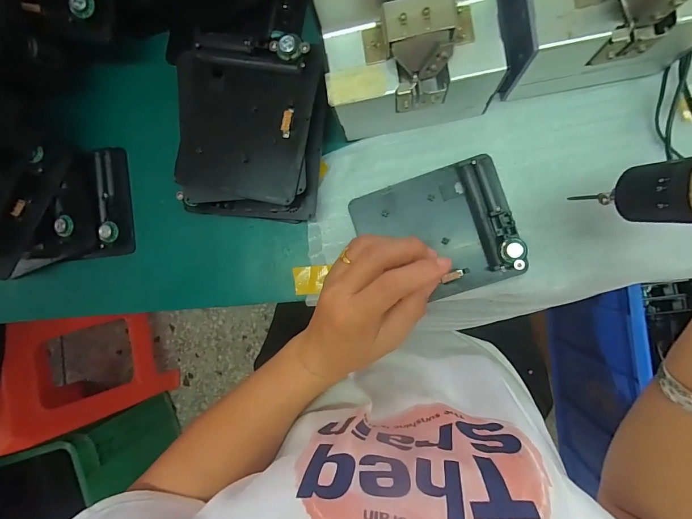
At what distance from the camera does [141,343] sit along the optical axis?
99.2 cm

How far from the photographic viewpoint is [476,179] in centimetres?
30.1

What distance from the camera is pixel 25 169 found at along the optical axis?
1.021ft

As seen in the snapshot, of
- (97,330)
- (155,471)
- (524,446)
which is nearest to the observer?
(524,446)

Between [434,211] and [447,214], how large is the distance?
0.041 ft

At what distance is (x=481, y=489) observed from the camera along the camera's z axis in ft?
0.582

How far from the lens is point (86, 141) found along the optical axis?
1.183 feet

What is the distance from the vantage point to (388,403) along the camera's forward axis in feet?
0.955

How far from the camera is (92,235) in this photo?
340 millimetres

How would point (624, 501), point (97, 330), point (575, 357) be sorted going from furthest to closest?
point (97, 330) > point (575, 357) > point (624, 501)

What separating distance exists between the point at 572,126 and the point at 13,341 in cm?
99.7

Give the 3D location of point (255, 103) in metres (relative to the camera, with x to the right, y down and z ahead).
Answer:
(-0.075, -0.130, 0.292)

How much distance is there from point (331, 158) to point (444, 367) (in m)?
0.225

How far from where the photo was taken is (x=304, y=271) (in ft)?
1.098

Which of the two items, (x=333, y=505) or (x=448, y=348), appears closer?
(x=333, y=505)

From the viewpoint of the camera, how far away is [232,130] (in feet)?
0.966

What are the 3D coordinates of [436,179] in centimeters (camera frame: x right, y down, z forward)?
(8.2, -7.2, 31.6)

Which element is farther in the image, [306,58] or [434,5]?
[306,58]

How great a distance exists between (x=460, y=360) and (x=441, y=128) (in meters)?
0.221

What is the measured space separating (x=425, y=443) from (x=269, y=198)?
0.215 meters

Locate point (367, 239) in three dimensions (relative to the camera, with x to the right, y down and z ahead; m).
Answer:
(0.016, -0.015, 0.265)

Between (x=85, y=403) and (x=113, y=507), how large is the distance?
2.521 ft
